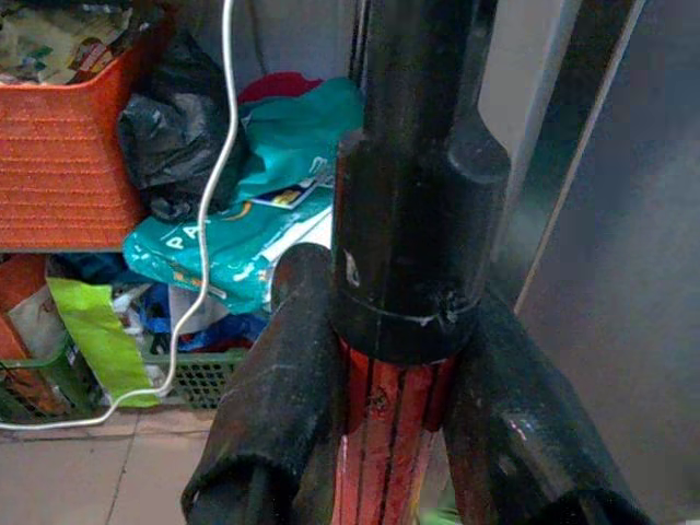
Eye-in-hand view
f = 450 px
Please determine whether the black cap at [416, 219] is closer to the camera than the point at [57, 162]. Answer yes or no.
yes

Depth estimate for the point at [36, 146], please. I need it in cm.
roughly 43.8 cm

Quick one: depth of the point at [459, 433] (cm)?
roughly 6.9 cm

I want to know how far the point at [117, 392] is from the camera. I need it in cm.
roughly 78.0 cm

